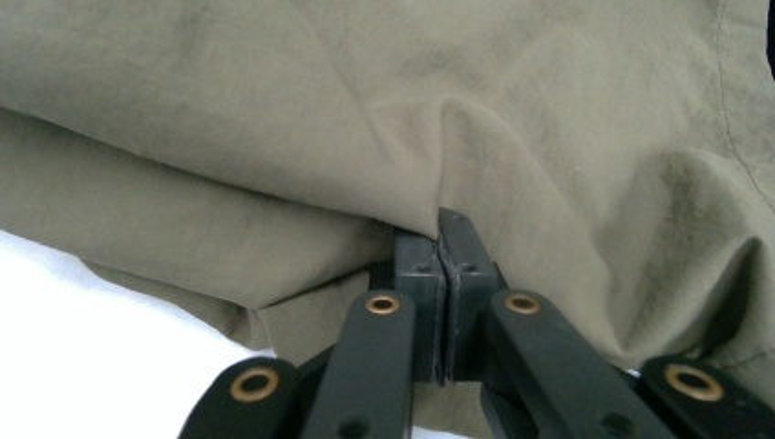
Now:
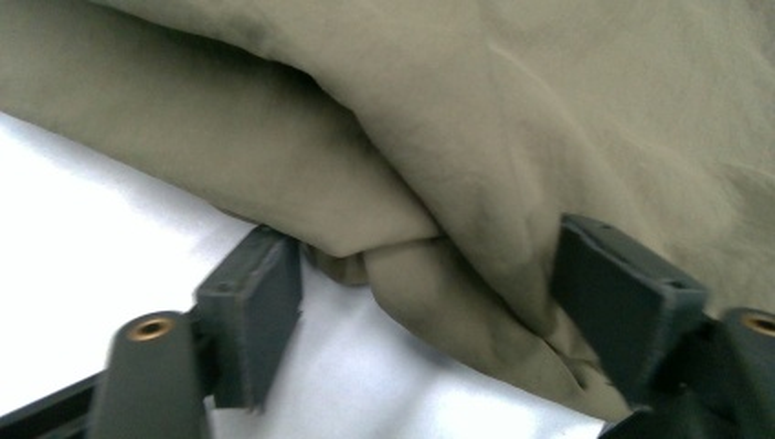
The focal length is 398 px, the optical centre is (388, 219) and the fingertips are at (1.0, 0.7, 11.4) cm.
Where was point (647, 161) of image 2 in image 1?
[584, 164]
